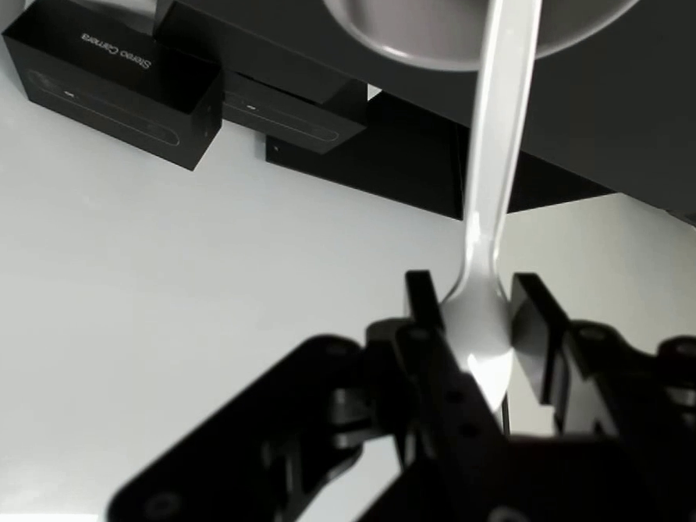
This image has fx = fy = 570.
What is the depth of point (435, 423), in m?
0.090
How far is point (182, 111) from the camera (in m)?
0.578
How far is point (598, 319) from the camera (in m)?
1.406
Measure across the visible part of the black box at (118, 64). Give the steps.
Actual span ~ 11.9 cm
Edges: (91, 126), (134, 30)
Apparent span = sqrt((134 - 91)**2 + (126 - 30)**2) = 105 px
